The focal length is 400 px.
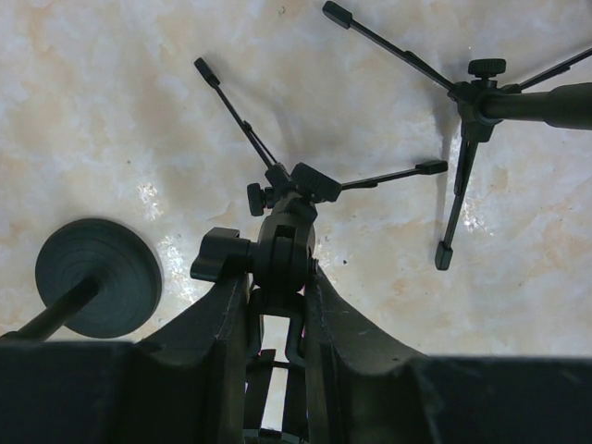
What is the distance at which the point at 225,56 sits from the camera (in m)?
0.293

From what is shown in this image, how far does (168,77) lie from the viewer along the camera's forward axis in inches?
11.75

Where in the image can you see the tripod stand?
(283,185)

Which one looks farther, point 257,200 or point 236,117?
point 236,117

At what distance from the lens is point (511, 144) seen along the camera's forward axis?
0.305m

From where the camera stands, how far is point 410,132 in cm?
30.5

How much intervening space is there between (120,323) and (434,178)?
29.2cm

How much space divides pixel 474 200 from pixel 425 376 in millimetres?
308

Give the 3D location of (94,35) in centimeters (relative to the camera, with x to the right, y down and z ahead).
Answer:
(-15.2, -14.1, 29.2)

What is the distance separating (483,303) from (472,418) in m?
0.346

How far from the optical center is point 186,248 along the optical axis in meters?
0.337

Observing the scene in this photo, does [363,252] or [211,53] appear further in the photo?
[363,252]

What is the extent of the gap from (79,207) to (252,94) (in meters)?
0.175

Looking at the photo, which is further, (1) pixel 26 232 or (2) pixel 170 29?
(1) pixel 26 232

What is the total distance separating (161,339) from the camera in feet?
0.257

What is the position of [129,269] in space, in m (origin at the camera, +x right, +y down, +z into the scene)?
(-0.141, 0.040, 0.330)

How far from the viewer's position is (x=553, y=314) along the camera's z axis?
34.2 centimetres

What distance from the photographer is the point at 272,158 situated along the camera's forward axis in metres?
0.308
